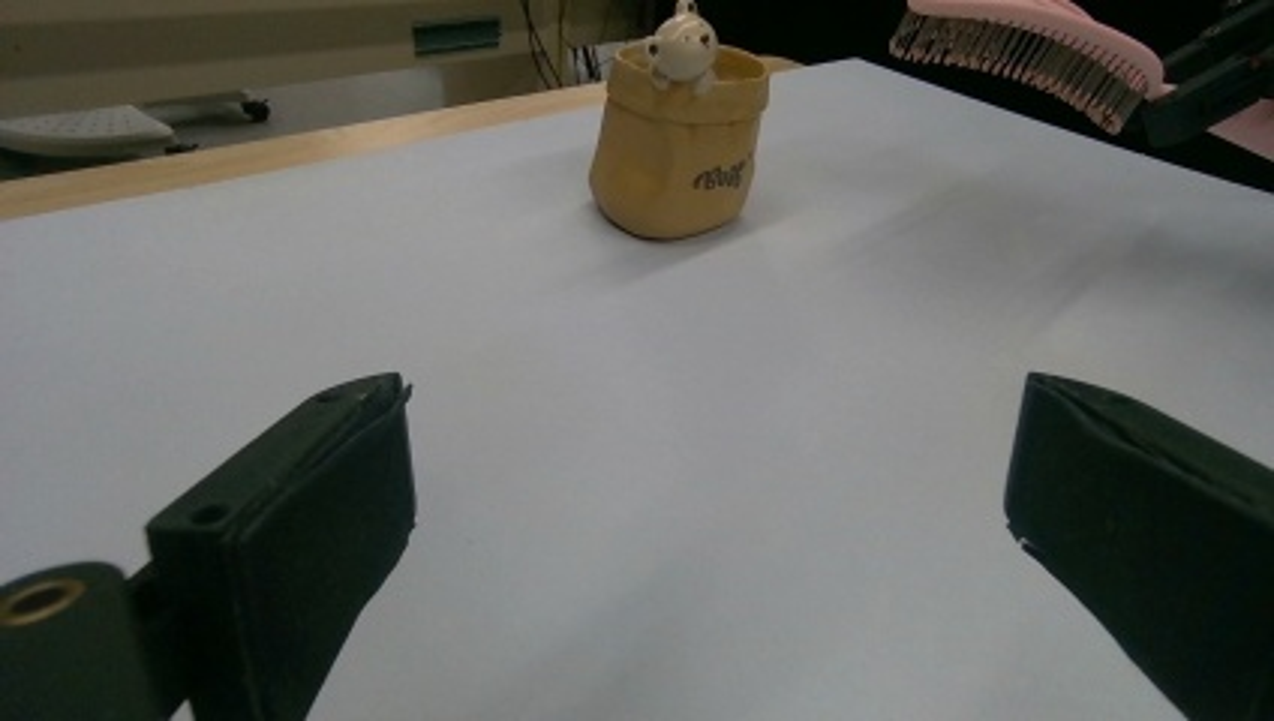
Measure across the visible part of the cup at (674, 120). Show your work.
True span ≈ 7.3 cm
Edges: (605, 106), (755, 138)
Span in the image = √((755 − 605)² + (138 − 106)²) = 153 px
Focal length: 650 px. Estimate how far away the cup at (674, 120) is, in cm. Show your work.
Depth = focal length × true span / span in the image = 650 × 7.3 / 153 = 31.0 cm
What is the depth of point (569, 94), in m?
0.549
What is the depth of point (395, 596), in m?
0.170
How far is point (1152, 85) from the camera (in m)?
0.291
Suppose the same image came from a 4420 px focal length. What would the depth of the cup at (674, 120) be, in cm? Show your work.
Depth = focal length × true span / span in the image = 4420 × 7.3 / 153 = 210.9 cm
